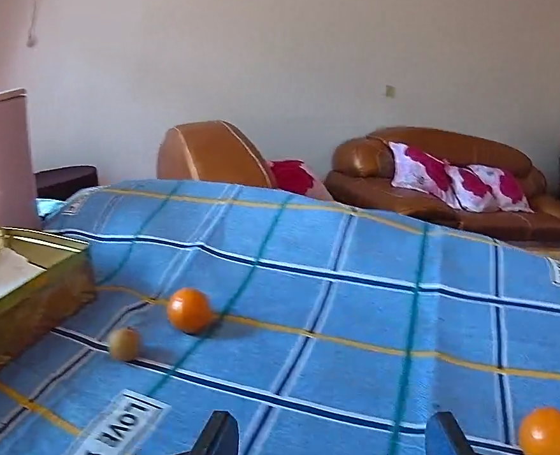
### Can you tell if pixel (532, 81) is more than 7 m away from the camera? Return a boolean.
false

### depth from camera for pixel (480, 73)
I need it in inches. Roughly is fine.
114

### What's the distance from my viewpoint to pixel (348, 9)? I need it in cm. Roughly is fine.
249

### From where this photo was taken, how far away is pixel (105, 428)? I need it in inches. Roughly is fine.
8

